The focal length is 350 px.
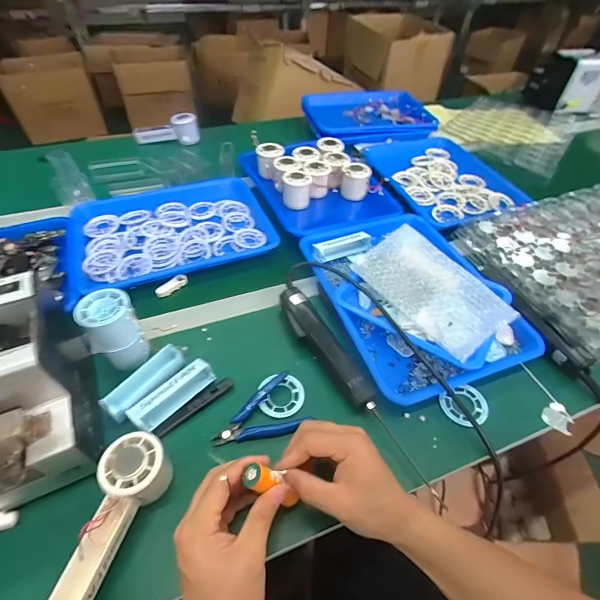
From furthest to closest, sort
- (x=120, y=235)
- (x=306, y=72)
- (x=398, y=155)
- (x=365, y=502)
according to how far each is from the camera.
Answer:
(x=306, y=72) > (x=398, y=155) > (x=120, y=235) > (x=365, y=502)

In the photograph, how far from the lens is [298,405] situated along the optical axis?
0.44 metres

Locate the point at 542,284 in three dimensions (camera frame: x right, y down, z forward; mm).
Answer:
(373, -24, 541)

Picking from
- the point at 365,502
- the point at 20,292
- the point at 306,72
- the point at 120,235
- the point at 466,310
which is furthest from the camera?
the point at 306,72

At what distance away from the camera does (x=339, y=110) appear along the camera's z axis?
3.338 feet

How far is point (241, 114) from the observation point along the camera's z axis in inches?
69.60

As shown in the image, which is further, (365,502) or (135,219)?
(135,219)

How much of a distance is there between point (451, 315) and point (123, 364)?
1.486 feet

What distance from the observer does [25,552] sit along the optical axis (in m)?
0.34

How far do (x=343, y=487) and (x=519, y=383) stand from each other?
1.306ft

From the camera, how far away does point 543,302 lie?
0.53 metres

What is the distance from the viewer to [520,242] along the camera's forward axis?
611 mm

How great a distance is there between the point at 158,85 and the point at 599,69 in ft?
7.75

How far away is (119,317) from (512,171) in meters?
0.90

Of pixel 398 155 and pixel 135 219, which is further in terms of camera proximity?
pixel 398 155

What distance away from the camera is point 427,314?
19.39 inches

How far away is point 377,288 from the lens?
527 mm

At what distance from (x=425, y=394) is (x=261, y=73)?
165.9cm

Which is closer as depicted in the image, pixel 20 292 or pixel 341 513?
pixel 341 513

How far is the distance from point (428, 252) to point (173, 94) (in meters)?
2.49

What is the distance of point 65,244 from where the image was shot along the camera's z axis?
0.60 m

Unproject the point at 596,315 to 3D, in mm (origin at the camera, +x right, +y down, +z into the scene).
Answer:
(417, 22, 492)

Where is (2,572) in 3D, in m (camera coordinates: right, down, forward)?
(-0.277, 0.254, 0.327)
